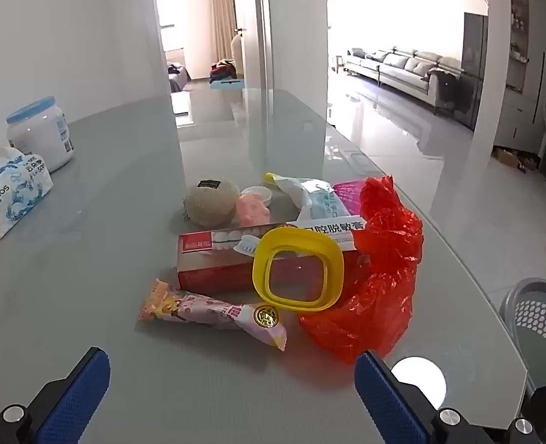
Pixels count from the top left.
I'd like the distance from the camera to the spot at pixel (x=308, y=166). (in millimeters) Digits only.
501
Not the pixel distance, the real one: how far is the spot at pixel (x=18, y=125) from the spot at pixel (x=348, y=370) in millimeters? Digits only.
709
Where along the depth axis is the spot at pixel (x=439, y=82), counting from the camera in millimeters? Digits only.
3598
